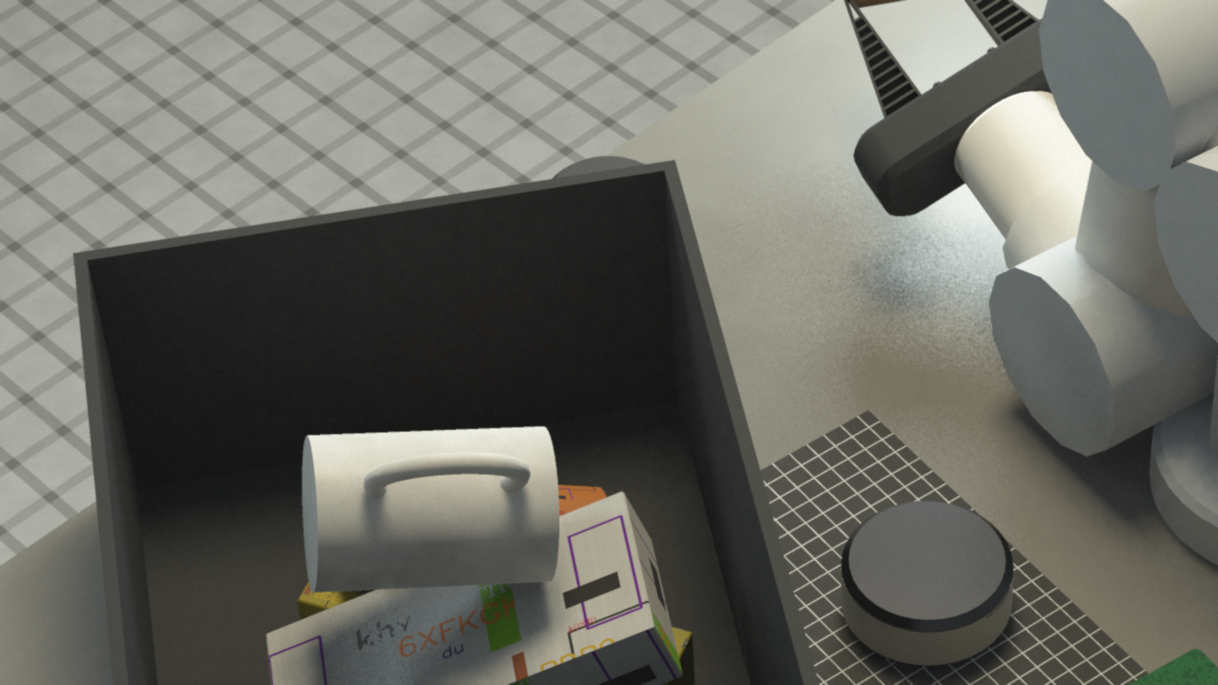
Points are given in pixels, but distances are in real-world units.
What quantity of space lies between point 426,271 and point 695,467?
0.18 metres

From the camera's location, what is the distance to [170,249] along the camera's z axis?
1.74 meters

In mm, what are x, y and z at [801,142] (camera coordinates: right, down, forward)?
(110, -114, 2015)

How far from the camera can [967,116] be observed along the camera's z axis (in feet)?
6.12

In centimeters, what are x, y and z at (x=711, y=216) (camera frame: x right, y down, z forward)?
(5.7, -7.0, 197.6)

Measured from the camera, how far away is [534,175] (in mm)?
3266

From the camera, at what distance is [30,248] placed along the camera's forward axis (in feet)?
10.61

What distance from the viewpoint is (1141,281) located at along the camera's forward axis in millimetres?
1750

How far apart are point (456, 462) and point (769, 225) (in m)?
0.43

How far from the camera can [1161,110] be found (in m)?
1.65

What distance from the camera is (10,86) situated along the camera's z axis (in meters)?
3.39

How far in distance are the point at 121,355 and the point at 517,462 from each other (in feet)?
0.89

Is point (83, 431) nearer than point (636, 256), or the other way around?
point (636, 256)

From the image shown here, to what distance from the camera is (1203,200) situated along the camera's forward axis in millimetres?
1650

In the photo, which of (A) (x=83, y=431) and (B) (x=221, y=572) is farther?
(A) (x=83, y=431)

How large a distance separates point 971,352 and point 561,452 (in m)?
0.23

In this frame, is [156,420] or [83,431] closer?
[156,420]
